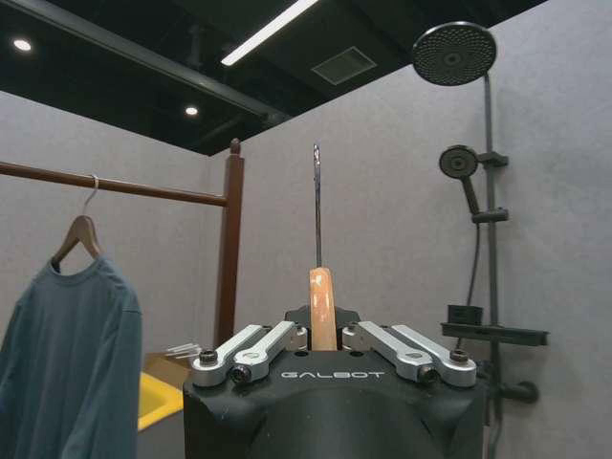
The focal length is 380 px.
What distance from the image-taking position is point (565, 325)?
1.06 meters

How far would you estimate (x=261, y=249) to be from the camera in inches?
85.68

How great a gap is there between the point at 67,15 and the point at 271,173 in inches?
111.20

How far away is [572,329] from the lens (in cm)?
104.4

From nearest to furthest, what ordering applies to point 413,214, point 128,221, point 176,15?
1. point 413,214
2. point 128,221
3. point 176,15

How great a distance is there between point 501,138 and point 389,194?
0.47 m

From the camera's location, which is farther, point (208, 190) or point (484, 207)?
point (208, 190)

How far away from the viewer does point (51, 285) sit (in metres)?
0.75

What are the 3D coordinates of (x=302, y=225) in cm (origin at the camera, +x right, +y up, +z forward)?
(0.2, 3.9, 194.2)

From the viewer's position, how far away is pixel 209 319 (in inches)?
95.43

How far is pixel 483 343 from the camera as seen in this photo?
120.0cm

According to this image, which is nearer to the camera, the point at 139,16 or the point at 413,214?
the point at 413,214

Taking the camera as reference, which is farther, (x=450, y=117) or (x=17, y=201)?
(x=17, y=201)

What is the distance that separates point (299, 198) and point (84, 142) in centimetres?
134.4

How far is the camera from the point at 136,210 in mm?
2383

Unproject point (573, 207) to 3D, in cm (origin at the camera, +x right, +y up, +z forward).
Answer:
(79.0, 7.5, 108.5)

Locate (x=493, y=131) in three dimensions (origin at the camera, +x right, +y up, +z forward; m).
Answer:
(0.663, 0.351, 1.291)

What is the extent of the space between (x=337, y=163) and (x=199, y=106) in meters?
5.03

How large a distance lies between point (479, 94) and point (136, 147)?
2.02 meters

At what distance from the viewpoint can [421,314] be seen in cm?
138.3

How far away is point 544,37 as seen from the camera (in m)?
1.21

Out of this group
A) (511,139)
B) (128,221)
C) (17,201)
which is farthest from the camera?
(128,221)

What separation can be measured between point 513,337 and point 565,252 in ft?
0.97
